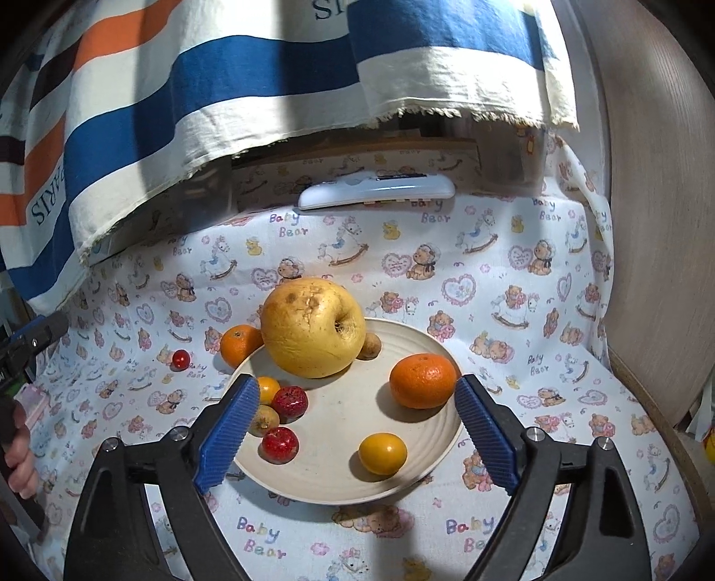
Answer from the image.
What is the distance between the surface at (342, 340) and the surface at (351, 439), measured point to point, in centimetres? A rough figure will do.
8
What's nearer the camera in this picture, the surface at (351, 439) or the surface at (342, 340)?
surface at (351, 439)
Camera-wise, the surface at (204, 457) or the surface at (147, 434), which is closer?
surface at (204, 457)
